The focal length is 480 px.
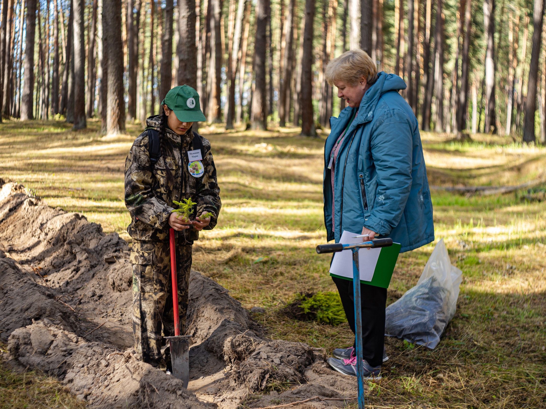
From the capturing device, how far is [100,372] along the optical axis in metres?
3.13

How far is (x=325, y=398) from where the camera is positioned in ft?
9.69

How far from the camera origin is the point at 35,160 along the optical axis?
1292 centimetres

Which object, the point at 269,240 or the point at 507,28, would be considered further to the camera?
the point at 507,28

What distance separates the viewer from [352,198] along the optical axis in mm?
3242

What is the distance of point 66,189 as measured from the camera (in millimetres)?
9529

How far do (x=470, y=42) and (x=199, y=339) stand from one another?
103ft

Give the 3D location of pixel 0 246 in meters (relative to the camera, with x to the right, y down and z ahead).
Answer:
(-3.87, 0.60, 6.67)

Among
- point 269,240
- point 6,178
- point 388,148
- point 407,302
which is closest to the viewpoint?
point 388,148

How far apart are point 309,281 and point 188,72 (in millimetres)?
8830

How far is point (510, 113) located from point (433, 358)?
149 ft

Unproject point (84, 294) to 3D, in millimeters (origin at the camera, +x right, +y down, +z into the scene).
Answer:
(-2096, 1004, 5241)

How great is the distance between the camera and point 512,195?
11845 mm

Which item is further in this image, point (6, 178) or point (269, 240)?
point (6, 178)

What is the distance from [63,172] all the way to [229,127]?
1118 cm

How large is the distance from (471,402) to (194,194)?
237 cm

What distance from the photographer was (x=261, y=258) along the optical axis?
21.2 ft

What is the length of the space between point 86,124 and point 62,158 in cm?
658

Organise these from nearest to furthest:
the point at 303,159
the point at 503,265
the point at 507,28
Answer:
the point at 503,265
the point at 303,159
the point at 507,28

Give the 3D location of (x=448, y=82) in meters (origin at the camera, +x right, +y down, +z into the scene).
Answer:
(19.30, -13.53, 52.86)

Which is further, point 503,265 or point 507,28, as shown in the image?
point 507,28

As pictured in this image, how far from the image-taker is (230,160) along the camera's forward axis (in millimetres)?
13837

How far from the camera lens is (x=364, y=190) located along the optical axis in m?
3.20
